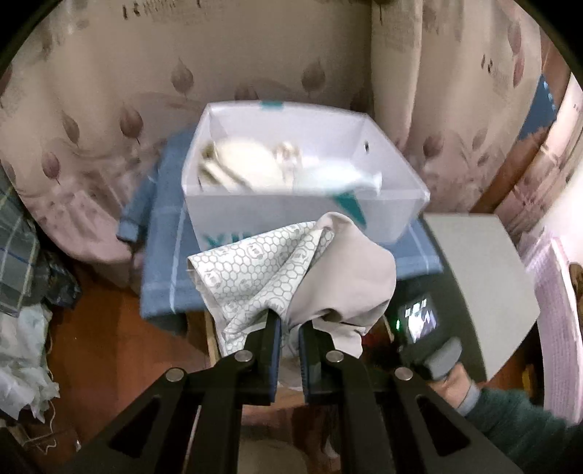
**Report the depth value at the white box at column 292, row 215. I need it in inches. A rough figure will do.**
9 inches

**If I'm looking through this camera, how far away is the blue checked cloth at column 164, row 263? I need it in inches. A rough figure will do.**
10 inches

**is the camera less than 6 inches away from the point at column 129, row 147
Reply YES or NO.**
NO

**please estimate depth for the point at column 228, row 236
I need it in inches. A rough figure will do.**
10 inches

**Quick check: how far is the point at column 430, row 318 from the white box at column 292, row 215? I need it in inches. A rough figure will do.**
10 inches

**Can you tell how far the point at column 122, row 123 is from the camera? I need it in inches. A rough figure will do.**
14 inches

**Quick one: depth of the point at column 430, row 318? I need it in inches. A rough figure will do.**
11 inches

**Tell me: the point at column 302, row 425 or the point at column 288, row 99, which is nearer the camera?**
the point at column 288, row 99

